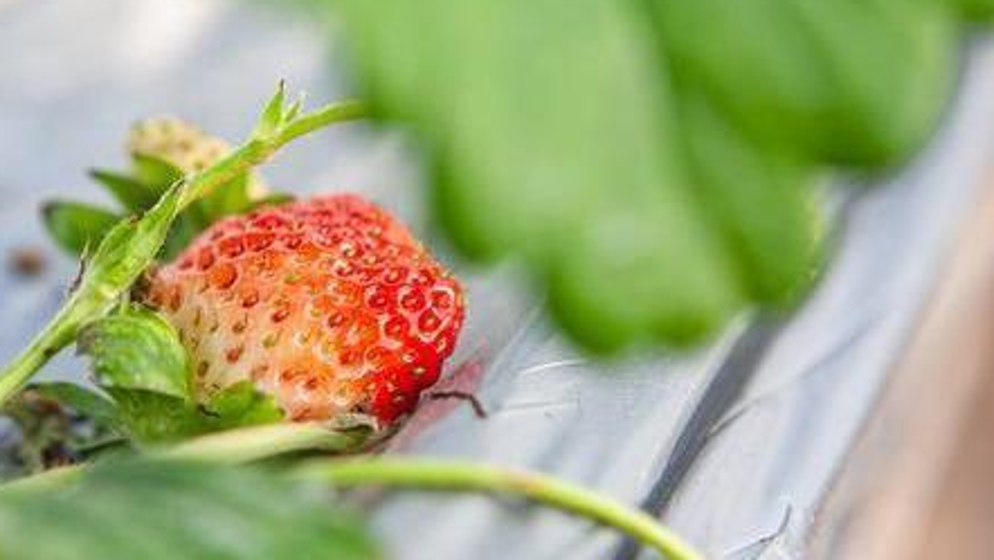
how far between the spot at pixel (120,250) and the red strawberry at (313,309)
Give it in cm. 3.0
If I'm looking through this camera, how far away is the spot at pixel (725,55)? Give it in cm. 20.3
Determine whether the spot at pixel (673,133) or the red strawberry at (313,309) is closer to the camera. spot at pixel (673,133)
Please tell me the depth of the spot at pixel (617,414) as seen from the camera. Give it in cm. 28.5
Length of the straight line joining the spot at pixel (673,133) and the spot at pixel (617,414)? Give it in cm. 8.6
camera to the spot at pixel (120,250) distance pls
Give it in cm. 25.9
